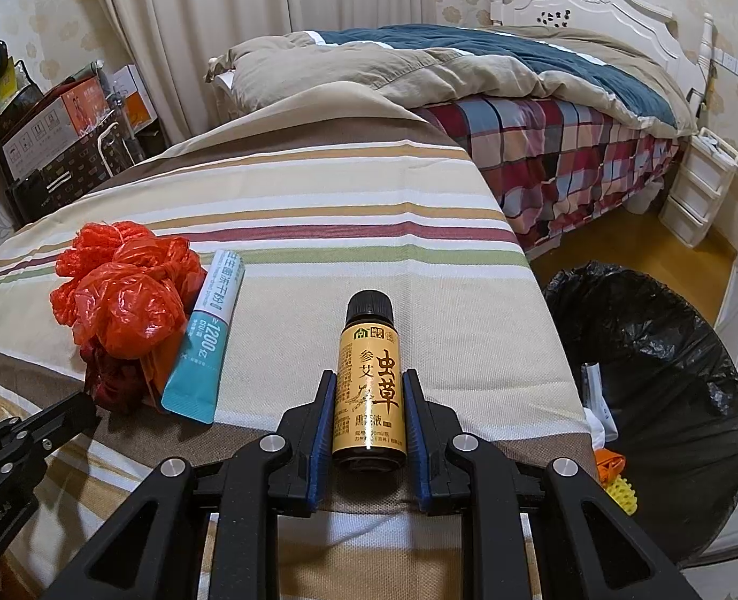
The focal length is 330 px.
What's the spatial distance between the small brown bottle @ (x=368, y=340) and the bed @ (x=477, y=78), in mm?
around 446 mm
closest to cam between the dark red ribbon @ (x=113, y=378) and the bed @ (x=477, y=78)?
the dark red ribbon
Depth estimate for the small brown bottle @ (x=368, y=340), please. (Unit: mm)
around 116 mm
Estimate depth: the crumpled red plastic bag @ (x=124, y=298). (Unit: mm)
around 102 mm
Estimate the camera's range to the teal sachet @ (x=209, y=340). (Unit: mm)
around 133 mm
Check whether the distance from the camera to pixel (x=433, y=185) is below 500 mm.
yes
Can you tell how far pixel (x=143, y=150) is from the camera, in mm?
around 1307 mm
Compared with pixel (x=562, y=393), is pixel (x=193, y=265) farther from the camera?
yes
